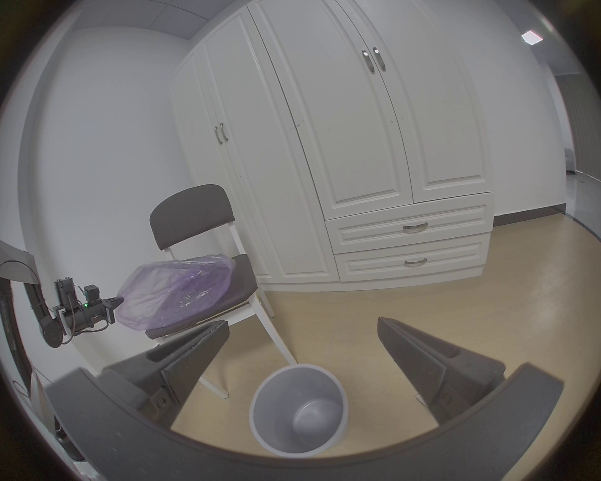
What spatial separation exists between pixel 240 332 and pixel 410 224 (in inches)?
40.91

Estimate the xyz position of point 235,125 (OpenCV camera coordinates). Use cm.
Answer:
(-33.1, -58.8, 68.7)

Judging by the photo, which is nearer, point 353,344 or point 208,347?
point 208,347

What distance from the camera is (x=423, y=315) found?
0.571m

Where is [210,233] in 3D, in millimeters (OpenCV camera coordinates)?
(-679, -60, 1131)

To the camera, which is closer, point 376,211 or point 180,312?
point 180,312

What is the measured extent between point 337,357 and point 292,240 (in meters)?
0.600

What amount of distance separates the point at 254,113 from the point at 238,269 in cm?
70.8

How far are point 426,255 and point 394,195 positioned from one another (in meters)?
0.329

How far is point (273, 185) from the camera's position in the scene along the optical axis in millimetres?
770

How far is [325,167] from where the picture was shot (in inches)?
25.65

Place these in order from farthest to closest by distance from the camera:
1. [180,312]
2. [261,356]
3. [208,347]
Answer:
1. [261,356]
2. [180,312]
3. [208,347]

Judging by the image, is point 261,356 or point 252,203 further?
point 252,203

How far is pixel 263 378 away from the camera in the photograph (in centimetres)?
54.3

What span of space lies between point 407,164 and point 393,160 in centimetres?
5.8

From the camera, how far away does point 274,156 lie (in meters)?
0.700

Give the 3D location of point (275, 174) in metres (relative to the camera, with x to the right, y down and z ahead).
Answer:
(-0.122, -0.317, 0.742)

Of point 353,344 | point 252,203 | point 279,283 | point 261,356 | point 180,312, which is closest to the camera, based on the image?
point 180,312

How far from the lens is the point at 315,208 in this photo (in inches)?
29.46

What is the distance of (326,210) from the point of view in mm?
733

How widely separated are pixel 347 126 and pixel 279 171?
35.8 centimetres

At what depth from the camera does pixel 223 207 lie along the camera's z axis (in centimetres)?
67.3

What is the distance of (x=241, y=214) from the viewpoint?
923 millimetres
